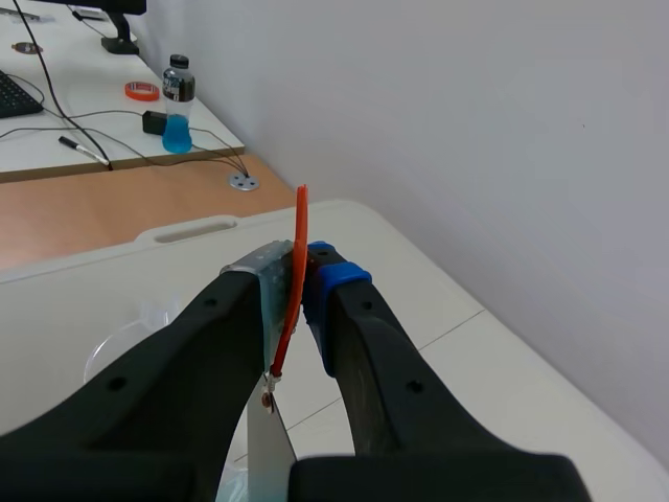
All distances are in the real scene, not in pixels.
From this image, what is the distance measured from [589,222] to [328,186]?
0.535 meters

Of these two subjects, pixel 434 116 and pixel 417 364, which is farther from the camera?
pixel 434 116

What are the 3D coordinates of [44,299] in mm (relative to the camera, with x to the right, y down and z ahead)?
(-276, 48, 377)

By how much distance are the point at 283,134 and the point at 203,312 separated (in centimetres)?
96.5

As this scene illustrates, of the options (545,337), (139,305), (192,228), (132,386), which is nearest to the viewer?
(132,386)

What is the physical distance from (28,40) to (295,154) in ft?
3.168

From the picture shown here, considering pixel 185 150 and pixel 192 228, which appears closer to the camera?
pixel 192 228

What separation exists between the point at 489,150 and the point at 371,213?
0.675 ft

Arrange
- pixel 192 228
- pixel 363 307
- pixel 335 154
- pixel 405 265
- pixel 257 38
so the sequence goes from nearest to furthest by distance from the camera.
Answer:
pixel 363 307
pixel 192 228
pixel 405 265
pixel 335 154
pixel 257 38

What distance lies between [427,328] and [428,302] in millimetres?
46

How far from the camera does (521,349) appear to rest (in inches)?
19.79

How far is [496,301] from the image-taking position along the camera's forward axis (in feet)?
2.256

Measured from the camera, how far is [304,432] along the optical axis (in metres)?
0.354

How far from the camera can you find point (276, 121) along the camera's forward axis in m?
1.007

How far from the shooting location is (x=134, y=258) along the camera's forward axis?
44.2cm

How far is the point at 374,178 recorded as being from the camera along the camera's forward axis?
818mm

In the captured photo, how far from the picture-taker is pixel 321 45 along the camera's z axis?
0.825 metres

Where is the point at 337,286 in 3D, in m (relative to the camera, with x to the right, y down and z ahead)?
(-0.001, 0.009, 0.101)

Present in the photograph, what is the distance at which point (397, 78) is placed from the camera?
0.714 meters

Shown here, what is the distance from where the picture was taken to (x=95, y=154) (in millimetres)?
902

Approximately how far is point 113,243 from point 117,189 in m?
0.166

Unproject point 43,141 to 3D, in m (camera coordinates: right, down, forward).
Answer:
(-0.651, -0.234, 0.884)

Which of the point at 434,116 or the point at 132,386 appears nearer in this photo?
the point at 132,386
